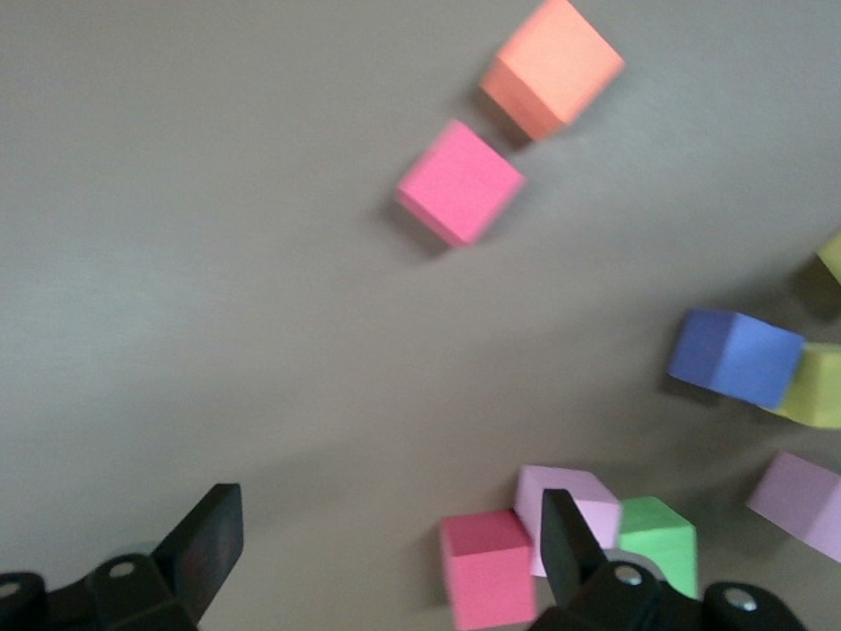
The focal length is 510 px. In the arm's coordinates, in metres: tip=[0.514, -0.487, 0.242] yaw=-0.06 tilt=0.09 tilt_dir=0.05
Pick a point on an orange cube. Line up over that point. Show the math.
Orange cube: pixel (556, 65)
Spot straight below the gripper: (383, 374)
Error right in the image: about 0.119 m
Error up in the image: about 0.218 m
Image right, in the arm's axes = (cos(yaw), sin(yaw)) = (cos(-0.06), sin(-0.06)) = (0.998, -0.060)
Image up, in the arm's axes = (-sin(yaw), cos(yaw)) = (0.060, 0.998)
Move = error right * image right + error up * image up = 0.119 * (0.998, -0.060) + 0.218 * (0.060, 0.998) = (0.132, 0.210) m
Target = tip + move = (0.514, -0.487) + (0.132, 0.210) = (0.646, -0.277) m
Length of the move = sqrt(0.132^2 + 0.210^2) = 0.248 m
Lined up before the move (within 0.02 m)? 0.248 >= 0.02, so no
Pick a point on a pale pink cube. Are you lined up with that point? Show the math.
Pale pink cube: pixel (456, 189)
Spot straight below the gripper: (383, 374)
Error right in the image: about 0.051 m
Error up in the image: about 0.135 m
Image right, in the arm's axes = (cos(yaw), sin(yaw)) = (cos(-0.06), sin(-0.06)) = (0.998, -0.060)
Image up, in the arm's axes = (-sin(yaw), cos(yaw)) = (0.060, 0.998)
Move = error right * image right + error up * image up = 0.051 * (0.998, -0.060) + 0.135 * (0.060, 0.998) = (0.059, 0.132) m
Target = tip + move = (0.514, -0.487) + (0.059, 0.132) = (0.573, -0.355) m
Length of the move = sqrt(0.059^2 + 0.132^2) = 0.145 m
Lined up (within 0.02 m)? 0.145 >= 0.02, so no
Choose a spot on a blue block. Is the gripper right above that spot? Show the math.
Blue block: pixel (731, 354)
Spot straight below the gripper: (383, 374)
Error right in the image: about 0.255 m
Error up in the image: about 0.017 m
Image right, in the arm's axes = (cos(yaw), sin(yaw)) = (cos(-0.06), sin(-0.06)) = (0.998, -0.060)
Image up, in the arm's axes = (-sin(yaw), cos(yaw)) = (0.060, 0.998)
Move = error right * image right + error up * image up = 0.255 * (0.998, -0.060) + 0.017 * (0.060, 0.998) = (0.256, 0.002) m
Target = tip + move = (0.514, -0.487) + (0.256, 0.002) = (0.770, -0.485) m
Length of the move = sqrt(0.256^2 + 0.002^2) = 0.256 m
Lined up (within 0.02 m)? 0.256 >= 0.02, so no
